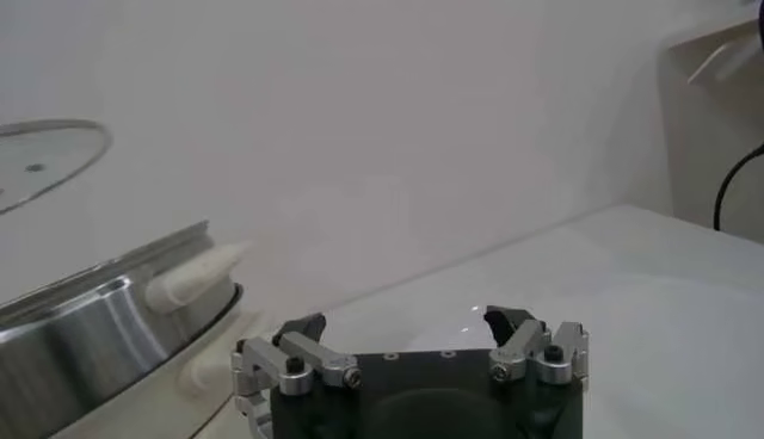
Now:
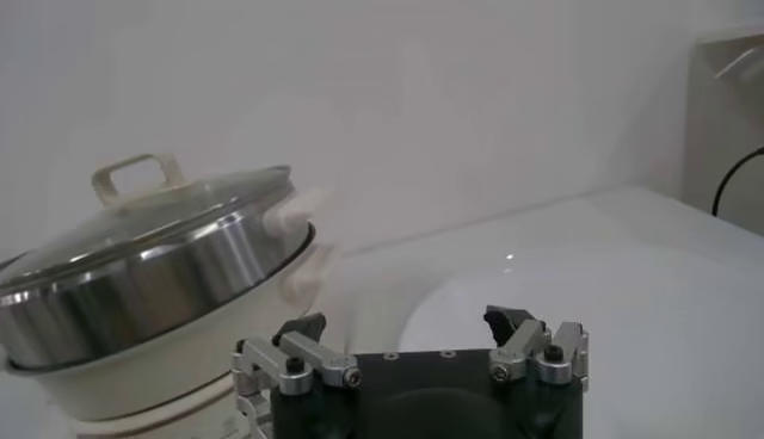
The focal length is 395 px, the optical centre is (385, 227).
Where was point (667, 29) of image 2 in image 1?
[630, 36]
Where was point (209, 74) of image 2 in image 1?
[147, 127]
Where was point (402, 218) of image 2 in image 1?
[373, 265]
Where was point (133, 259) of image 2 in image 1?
out of view
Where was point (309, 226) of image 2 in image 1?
[236, 287]
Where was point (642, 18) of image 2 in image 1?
[602, 27]
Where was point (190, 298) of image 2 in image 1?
[51, 400]
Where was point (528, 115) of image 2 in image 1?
[495, 139]
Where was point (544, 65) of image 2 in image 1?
[506, 84]
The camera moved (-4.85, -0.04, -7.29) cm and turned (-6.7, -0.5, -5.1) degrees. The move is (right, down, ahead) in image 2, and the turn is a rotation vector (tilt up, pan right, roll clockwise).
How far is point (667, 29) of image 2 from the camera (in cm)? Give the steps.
Match in image 1: (630, 36)
Lens distortion: small
Without the rotation = (630, 36) rotated by (6.7, 0.5, 5.1) degrees = (670, -1)
Parallax in y = -1 - 29 = -30 px
Pixels from centre = -1 - 227 = -228 px
Depth = (focal length * move down - pixels from centre * move ahead) / parallax = (395 * (-0.04) - (-228) * (-7.29)) / (-30) = (-15.8 - 1662.12) / (-30) = -1677.92 / (-30) = 55.9 cm
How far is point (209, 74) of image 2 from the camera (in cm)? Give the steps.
Match in image 1: (147, 127)
Lens distortion: small
Without the rotation = (147, 127) rotated by (6.7, 0.5, 5.1) degrees = (154, 55)
Parallax in x = 154 - 209 = -55 px
Pixels from centre = 154 - 385 = -231 px
Depth = (focal length * move right - pixels from centre * move ahead) / parallax = (395 * (-4.85) - (-231) * (-7.29)) / (-55) = (-1915.75 - 1683.99) / (-55) = -3599.74 / (-55) = 65.4 cm
